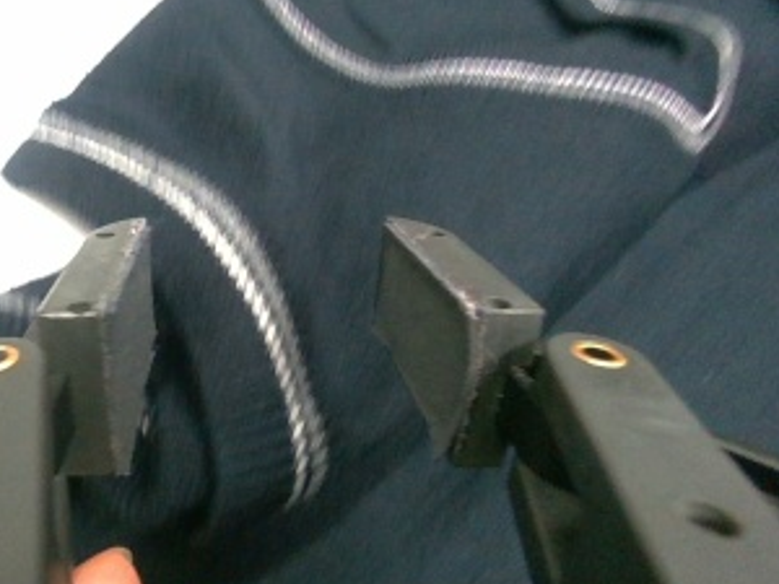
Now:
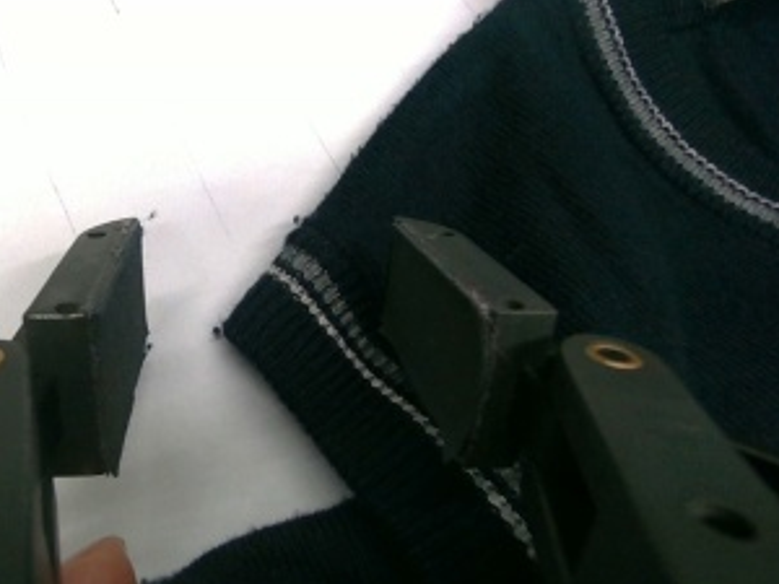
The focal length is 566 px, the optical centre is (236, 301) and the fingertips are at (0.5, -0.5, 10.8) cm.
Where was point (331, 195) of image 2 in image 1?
[83, 86]
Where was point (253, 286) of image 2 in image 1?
[21, 144]
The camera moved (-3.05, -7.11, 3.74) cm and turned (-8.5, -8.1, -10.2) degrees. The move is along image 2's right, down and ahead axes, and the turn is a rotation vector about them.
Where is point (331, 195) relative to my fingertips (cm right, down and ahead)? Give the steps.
In image 1: (83, 86)
Lens distortion: small
Corrected for the turn = (83, 86) rotated by (8.5, 8.1, 10.2) degrees = (208, -28)
Parallax in y = -28 − 195 = -223 px
Pixels from centre = -28 − 301 = -329 px
Depth = (focal length × move down − pixels from centre × move ahead) ÷ parallax = (566 × (-7.11) − (-329) × 3.74) ÷ (-223) = (-4024.26 − (-1230.46)) ÷ (-223) = -2793.8 ÷ (-223) = 12.5 cm
Right of the camera = (x − centre x) × depth ÷ focal length = (331 − 236) × 12.5 ÷ 566 = 2.1 cm
Down from the camera = (y − centre y) × depth ÷ focal length = (195 − 301) × 12.5 ÷ 566 = -2.3 cm
From the fingertips = (right, down, depth) − fingertips = (2.1, -2.3, 12.5) − (0.5, -0.5, 10.8) = (1.6, -1.8, 1.7) cm
Between the fingers? no
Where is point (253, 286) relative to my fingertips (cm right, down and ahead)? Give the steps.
In image 1: (21, 144)
Lens distortion: small
Corrected for the turn = (21, 144) rotated by (8.5, 8.1, 10.2) degrees = (137, 28)
Parallax in y = 28 − 286 = -258 px
Pixels from centre = 28 − 301 = -273 px
Depth = (focal length × move down − pixels from centre × move ahead) ÷ parallax = (566 × (-7.11) − (-273) × 3.74) ÷ (-258) = (-4024.26 − (-1021.02)) ÷ (-258) = -3003.24 ÷ (-258) = 11.6 cm
Right of the camera = (x − centre x) × depth ÷ focal length = (253 − 236) × 11.6 ÷ 566 = 0.3 cm
Down from the camera = (y − centre y) × depth ÷ focal length = (286 − 301) × 11.6 ÷ 566 = -0.3 cm
From the fingertips = (right, down, depth) − fingertips = (0.3, -0.3, 11.6) − (0.5, -0.5, 10.8) = (-0.2, 0.2, 0.8) cm
Between the fingers? maybe
